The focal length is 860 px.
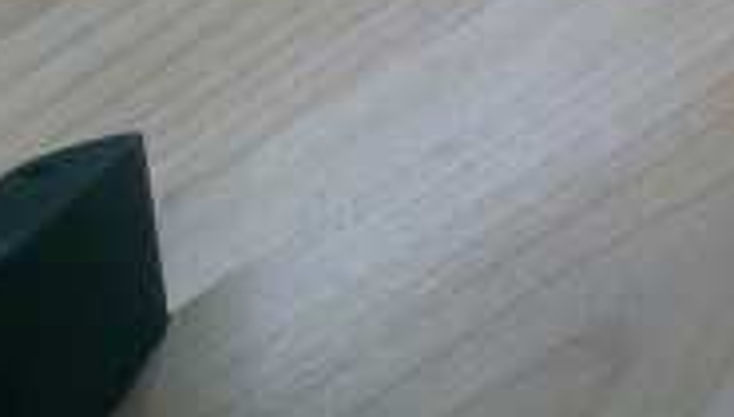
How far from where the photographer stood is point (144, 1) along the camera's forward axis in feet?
0.357

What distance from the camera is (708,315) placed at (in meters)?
0.079

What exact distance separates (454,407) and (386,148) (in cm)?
2.9

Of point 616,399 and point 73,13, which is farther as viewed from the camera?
point 73,13

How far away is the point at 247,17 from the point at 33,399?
2.21 inches

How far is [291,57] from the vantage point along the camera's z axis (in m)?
0.102

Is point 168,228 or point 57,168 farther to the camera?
point 168,228

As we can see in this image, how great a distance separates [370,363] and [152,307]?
20mm

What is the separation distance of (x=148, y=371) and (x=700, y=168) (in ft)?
0.188

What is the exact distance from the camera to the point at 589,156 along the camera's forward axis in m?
0.090

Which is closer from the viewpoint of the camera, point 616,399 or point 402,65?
point 616,399

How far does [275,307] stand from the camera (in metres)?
0.086

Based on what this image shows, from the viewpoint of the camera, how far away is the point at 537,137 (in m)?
0.092

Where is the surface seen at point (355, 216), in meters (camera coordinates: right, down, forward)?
(-0.001, 0.001, 0.090)

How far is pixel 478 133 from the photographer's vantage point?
93mm

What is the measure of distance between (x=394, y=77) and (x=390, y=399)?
3.7 cm

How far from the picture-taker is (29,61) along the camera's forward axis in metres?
0.106

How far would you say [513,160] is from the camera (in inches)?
3.57

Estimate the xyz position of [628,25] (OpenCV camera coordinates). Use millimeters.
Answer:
(31, -22, 98)

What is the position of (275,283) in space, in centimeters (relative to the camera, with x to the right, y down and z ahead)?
(-0.8, 0.7, 8.7)

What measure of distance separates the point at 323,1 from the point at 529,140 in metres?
0.032
